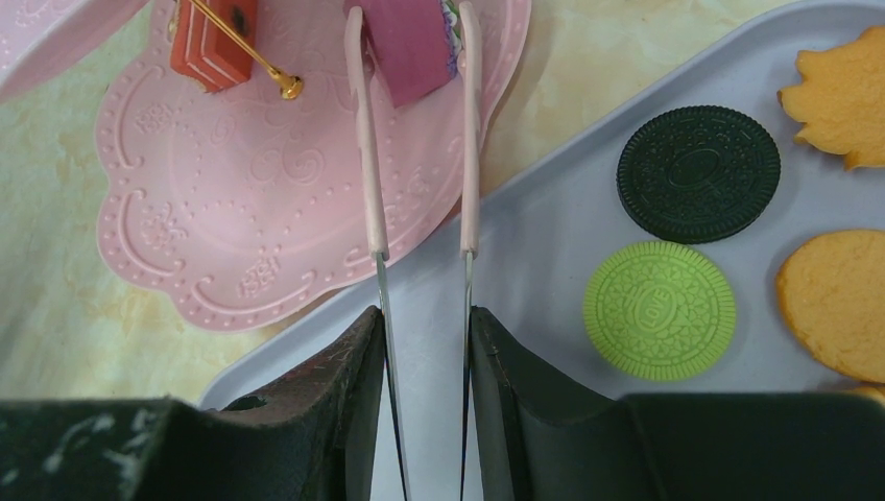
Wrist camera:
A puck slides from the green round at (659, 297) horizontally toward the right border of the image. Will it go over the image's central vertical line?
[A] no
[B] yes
[A]

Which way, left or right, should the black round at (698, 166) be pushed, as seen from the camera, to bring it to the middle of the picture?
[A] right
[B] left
[B]

